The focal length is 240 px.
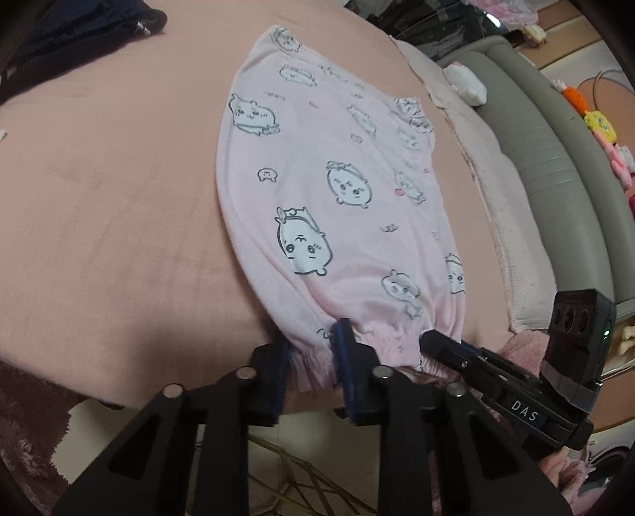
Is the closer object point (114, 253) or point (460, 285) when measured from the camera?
point (114, 253)

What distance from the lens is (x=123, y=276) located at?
98 millimetres

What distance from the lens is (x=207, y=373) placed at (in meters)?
0.107

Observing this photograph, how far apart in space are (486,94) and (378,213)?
122.4 cm

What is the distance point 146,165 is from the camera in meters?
0.116

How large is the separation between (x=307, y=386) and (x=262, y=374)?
0.044 metres

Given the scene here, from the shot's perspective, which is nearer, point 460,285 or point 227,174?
point 227,174

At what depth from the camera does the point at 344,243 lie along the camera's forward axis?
0.147 metres

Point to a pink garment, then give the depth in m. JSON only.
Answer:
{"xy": [340, 206], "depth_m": 0.157}

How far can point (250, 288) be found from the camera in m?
0.131

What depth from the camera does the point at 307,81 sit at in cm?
19.3

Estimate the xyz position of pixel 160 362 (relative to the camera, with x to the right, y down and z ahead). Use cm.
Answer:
(-7.5, 4.9, 9.6)

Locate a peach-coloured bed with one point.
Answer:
(111, 199)

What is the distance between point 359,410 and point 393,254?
4.83 inches

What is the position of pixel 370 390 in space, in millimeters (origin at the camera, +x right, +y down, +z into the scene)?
(19, 42, 72)

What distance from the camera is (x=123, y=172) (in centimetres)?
10.7

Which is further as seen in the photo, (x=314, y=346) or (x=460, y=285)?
(x=460, y=285)

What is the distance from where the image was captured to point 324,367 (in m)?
0.109

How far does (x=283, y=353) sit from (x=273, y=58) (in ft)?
0.854
